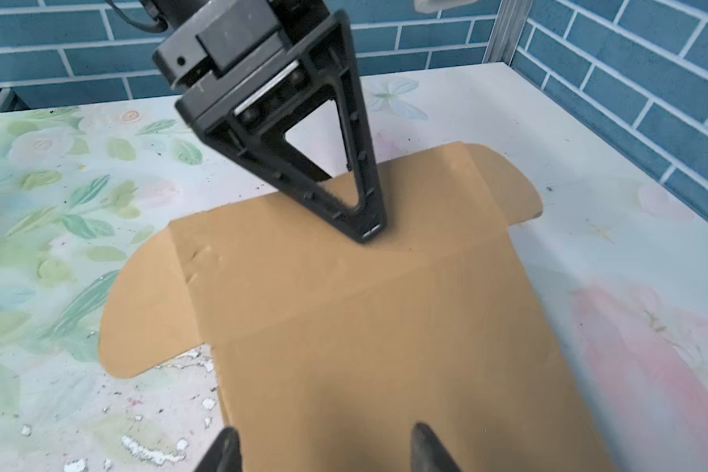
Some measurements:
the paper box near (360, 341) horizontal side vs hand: Right.
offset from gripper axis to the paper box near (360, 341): Right 1.8 cm, then down 2.1 cm.
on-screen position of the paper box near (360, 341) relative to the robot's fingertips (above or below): Above.
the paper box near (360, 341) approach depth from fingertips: 5.7 cm.
